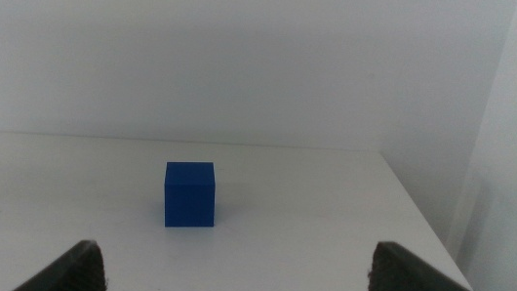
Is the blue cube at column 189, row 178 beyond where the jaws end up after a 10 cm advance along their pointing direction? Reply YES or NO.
YES.
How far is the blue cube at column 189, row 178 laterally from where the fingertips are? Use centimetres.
It's 3.3 cm to the left.
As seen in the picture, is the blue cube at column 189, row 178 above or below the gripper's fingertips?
In the picture, the blue cube at column 189, row 178 is above the gripper's fingertips.
